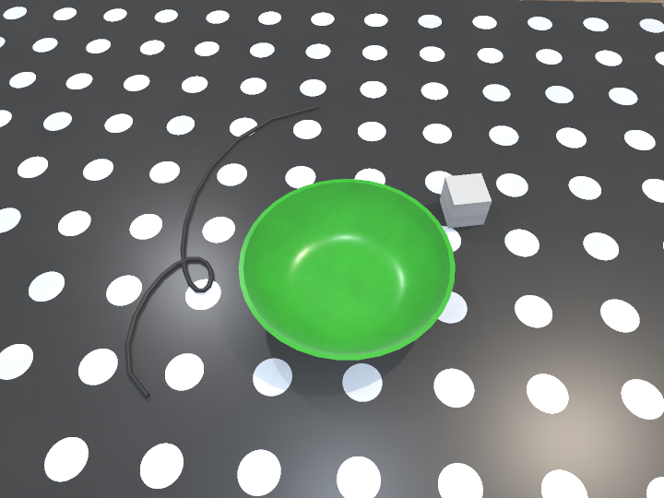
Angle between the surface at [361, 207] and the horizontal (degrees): 48
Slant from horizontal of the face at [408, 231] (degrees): 47
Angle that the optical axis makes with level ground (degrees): 55
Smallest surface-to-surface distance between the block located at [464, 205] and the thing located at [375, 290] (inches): 0.9
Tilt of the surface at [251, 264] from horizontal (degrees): 62
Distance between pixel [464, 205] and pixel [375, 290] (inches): 3.4
